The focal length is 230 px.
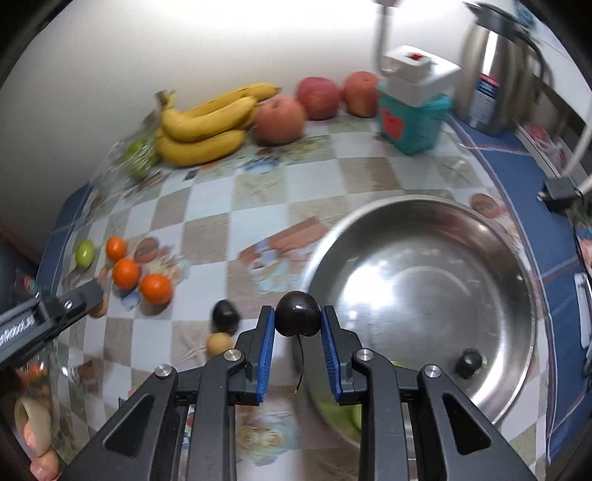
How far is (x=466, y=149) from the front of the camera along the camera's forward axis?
0.808 ft

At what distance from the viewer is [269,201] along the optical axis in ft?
0.820

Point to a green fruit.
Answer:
(357, 417)

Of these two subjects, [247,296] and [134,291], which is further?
[134,291]

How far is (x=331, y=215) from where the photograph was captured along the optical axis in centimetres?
23.0

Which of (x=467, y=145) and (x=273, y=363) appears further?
(x=467, y=145)

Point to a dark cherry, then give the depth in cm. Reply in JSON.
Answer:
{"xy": [298, 318], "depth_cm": 11.6}

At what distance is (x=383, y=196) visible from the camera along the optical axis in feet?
0.751

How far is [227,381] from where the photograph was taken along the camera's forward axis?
66 mm

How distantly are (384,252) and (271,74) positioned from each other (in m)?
0.353

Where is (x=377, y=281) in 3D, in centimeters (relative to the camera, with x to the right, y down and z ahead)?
(7.4, 2.4, 19.2)

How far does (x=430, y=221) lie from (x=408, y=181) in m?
0.069

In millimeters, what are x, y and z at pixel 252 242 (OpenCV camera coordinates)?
(-43, -12, 231)

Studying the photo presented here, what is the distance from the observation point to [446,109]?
0.189 metres

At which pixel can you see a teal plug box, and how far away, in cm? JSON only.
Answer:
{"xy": [411, 118], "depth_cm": 20.4}

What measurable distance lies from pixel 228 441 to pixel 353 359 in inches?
2.08

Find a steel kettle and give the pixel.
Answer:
(500, 74)

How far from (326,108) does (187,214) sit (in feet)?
0.824

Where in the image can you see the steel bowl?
[493, 232]

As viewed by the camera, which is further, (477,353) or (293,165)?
(293,165)

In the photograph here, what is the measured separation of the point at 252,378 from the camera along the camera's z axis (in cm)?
6.9

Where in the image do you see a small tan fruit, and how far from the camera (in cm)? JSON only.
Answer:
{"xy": [219, 343], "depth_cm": 17.1}

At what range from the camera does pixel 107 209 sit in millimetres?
324
